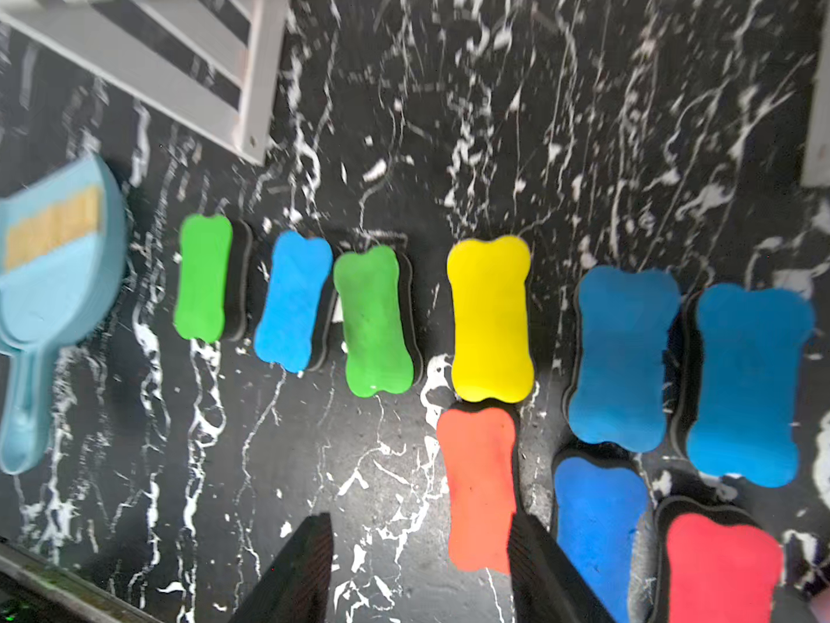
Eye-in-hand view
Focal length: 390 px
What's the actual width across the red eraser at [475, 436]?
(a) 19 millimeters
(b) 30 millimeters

b

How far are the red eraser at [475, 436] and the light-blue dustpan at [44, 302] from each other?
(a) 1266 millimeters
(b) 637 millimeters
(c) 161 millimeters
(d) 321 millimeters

d

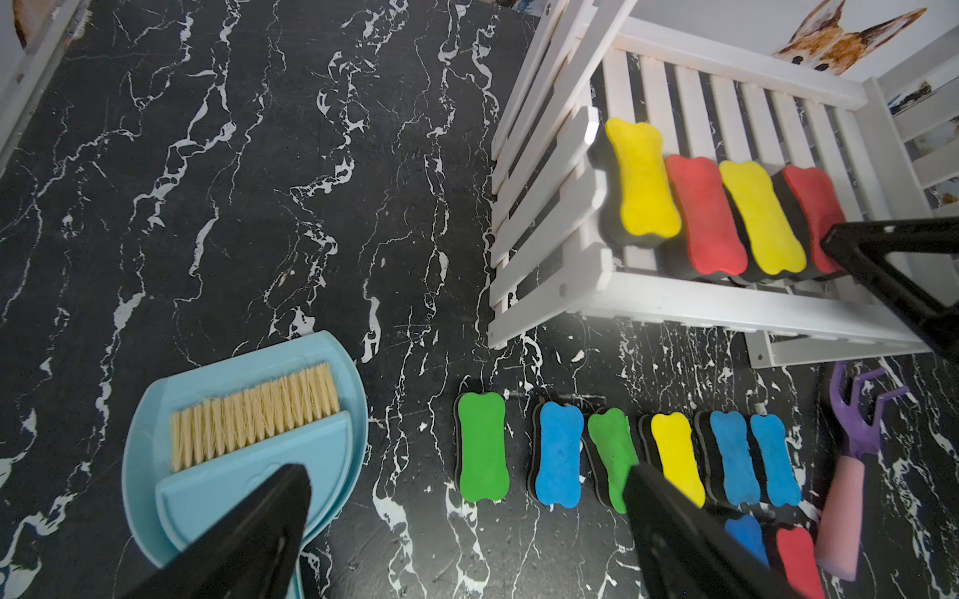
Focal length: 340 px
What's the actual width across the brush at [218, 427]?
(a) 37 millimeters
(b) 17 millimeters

a

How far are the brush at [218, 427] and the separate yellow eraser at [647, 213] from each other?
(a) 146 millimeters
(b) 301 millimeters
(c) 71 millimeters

b

